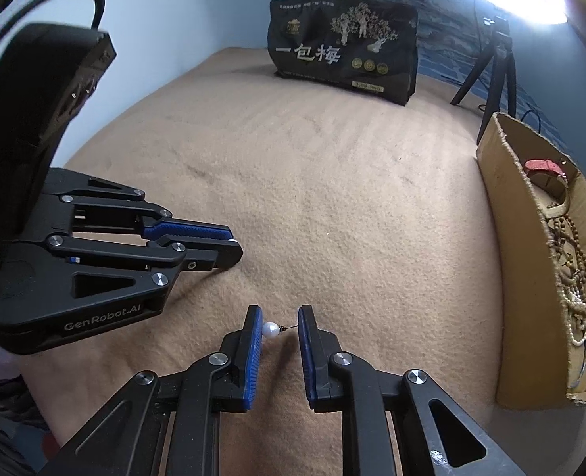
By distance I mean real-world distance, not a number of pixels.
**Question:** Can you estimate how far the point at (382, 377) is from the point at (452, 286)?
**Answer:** Roughly 10.0 centimeters

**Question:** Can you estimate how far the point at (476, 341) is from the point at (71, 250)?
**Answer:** Roughly 21.6 centimeters

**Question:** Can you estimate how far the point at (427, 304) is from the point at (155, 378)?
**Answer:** Roughly 14.5 centimeters

